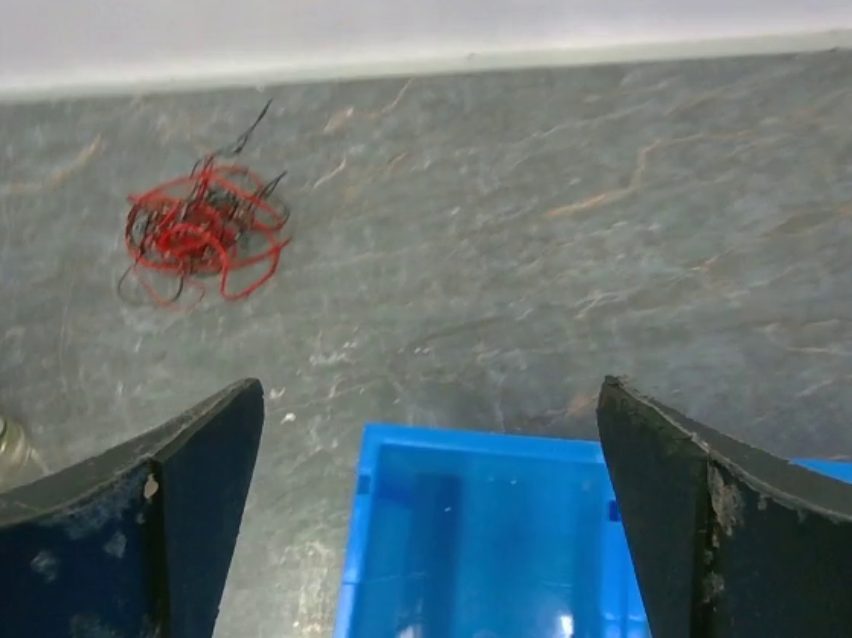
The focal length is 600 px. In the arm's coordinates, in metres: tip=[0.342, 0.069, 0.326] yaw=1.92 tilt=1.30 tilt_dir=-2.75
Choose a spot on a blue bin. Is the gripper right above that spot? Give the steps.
Blue bin: at (488, 579)
Where the gripper would land: (499, 515)
Gap right in the image ≈ -0.010 m
Gap up in the image ≈ -0.043 m
Image right, in the arm's axes = (cos(yaw), sin(yaw)) = (cos(1.92), sin(1.92)) = (-0.342, 0.940)
Image up, in the arm's axes = (-sin(yaw), cos(yaw)) = (-0.940, -0.342)
Move = gap right * image right + gap up * image up = -0.010 * (-0.342, 0.940) + (-0.043) * (-0.940, -0.342) = (0.044, 0.005) m
Target = tip + move = (0.342, 0.069) + (0.044, 0.005) = (0.386, 0.074) m
Distance to move = sqrt(0.044^2 + 0.005^2) = 0.044 m
Lined up (within 0.02 m)? 0.044 >= 0.02, so no
